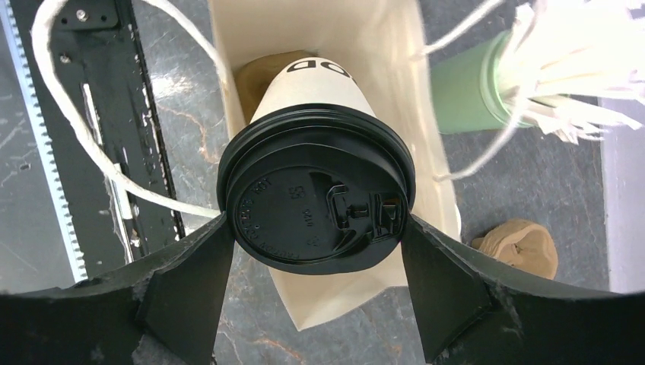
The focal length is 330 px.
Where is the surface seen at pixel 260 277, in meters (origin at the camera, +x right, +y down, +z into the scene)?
(-0.084, 0.130, 0.456)

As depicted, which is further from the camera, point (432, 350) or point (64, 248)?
point (64, 248)

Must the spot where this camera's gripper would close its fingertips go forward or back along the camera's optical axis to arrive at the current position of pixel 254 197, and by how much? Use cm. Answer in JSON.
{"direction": "back", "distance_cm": 1.9}

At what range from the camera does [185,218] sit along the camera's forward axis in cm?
42.7

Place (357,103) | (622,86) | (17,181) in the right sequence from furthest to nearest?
(17,181) → (622,86) → (357,103)

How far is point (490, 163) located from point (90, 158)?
565 mm

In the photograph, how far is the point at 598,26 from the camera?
300 millimetres

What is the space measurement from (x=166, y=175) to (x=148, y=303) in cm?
38.1

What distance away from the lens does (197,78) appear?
0.414 metres

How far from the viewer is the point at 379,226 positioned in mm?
139

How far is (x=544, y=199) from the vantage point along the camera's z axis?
55.8cm

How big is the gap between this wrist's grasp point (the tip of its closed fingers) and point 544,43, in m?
0.328

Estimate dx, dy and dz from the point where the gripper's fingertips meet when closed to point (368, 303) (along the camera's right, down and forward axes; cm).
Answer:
(7.4, 16.5, 34.8)

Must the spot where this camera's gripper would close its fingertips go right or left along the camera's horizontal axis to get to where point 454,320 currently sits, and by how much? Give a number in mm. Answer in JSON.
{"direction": "right", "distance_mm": 38}

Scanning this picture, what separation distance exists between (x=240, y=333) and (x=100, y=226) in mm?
230

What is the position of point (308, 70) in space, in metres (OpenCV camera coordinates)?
(-0.007, -0.063, 0.182)

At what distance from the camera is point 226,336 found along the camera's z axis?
0.451 m

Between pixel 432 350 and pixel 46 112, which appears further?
pixel 46 112

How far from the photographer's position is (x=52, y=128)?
37.9 cm

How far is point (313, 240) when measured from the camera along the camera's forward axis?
0.143 metres

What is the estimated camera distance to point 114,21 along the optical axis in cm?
38.1

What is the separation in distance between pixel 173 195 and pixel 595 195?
0.701m

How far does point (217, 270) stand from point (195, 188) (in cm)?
32.9

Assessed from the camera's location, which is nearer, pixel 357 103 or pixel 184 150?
pixel 357 103

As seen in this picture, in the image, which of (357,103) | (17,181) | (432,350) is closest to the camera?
(432,350)

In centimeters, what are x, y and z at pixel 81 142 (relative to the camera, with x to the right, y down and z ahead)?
(-28.5, -4.9, 38.7)

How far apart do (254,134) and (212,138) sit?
1.062 feet
